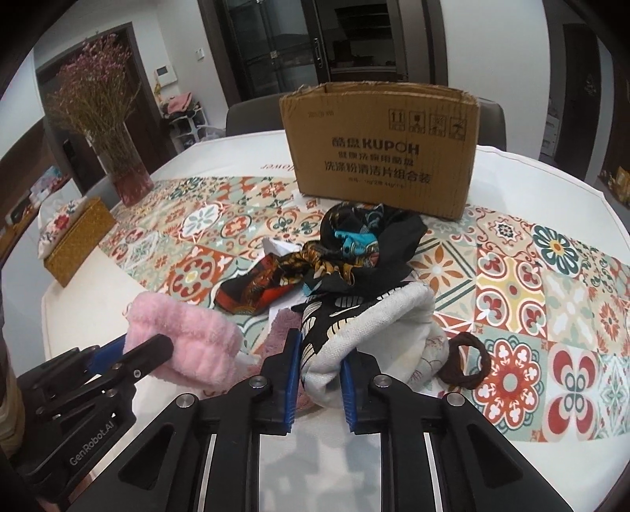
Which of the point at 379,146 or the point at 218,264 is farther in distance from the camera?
the point at 218,264

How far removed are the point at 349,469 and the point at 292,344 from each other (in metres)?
0.116

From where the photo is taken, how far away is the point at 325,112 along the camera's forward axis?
0.760 feet

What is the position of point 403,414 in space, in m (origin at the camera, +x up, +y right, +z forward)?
(-0.043, 0.025, 0.060)

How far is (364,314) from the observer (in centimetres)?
10.1

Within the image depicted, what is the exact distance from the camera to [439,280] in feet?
0.718

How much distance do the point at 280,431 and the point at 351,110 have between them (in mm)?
275

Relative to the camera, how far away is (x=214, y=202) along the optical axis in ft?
1.310

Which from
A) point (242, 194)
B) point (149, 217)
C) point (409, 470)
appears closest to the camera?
point (409, 470)

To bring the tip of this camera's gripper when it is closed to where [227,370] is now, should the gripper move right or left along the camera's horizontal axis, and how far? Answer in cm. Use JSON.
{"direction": "left", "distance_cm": 6.2}

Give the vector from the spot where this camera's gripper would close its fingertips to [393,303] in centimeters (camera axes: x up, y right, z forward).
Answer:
(2.2, 3.2, -2.4)

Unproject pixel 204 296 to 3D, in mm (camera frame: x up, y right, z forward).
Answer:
(-29, -133, 258)

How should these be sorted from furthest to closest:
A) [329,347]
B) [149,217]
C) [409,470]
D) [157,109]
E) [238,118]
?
[157,109] > [238,118] > [149,217] > [329,347] > [409,470]

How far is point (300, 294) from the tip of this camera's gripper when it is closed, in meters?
0.097

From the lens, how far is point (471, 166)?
0.668 feet

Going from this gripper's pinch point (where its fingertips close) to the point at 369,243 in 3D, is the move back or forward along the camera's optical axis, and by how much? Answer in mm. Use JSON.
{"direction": "forward", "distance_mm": 70}

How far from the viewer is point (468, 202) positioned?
289mm

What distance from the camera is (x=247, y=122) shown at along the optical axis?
0.708 metres

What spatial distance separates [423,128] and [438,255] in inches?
5.31

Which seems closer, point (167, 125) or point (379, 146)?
point (379, 146)

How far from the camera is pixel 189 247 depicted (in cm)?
32.9

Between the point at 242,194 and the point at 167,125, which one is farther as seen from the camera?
the point at 167,125

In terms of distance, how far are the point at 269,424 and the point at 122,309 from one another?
0.346 m

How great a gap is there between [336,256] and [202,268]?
19.0cm

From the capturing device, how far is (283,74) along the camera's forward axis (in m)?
1.247

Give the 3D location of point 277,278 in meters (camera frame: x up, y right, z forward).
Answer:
(-0.007, -0.038, 0.221)

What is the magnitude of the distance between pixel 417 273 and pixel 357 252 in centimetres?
7.9
